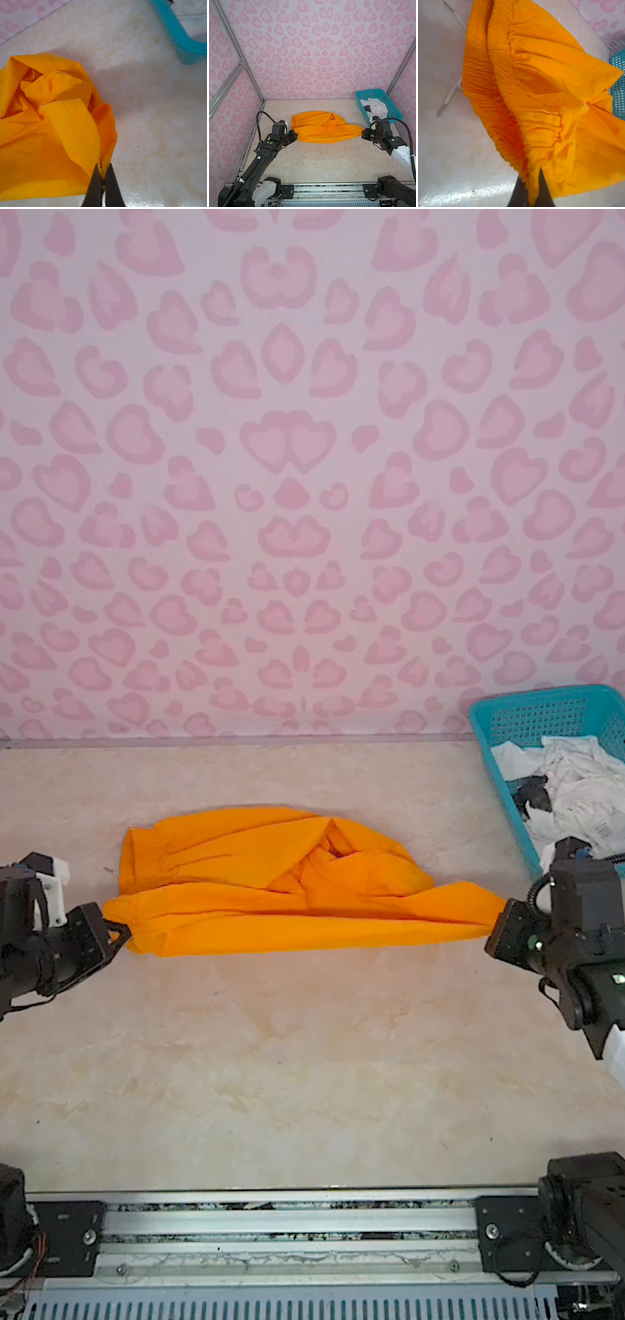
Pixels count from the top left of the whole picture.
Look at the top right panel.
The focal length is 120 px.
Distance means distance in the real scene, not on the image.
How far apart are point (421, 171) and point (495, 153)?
0.331ft

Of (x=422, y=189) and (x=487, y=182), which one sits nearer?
(x=422, y=189)

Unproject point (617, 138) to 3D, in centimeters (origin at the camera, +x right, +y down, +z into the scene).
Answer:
(23.8, 8.1, 26.8)

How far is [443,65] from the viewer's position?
188 millimetres

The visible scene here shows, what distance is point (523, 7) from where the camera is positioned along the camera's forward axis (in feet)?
0.713

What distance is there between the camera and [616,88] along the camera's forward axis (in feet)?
1.610

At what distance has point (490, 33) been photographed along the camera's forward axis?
18.8 cm

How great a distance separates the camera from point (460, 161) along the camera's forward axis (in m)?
0.188

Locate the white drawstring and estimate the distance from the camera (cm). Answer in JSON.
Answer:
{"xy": [451, 94], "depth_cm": 19.0}

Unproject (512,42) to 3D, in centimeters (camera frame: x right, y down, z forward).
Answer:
(-1.5, -10.4, 21.0)

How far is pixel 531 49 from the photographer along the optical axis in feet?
0.734

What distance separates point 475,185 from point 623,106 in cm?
58.7

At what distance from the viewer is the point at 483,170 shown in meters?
0.205

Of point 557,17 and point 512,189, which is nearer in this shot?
point 512,189

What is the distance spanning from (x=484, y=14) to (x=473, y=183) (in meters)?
0.259

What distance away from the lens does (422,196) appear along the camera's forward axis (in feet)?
0.539

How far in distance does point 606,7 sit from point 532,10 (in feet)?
1.309

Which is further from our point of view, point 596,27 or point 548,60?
point 596,27
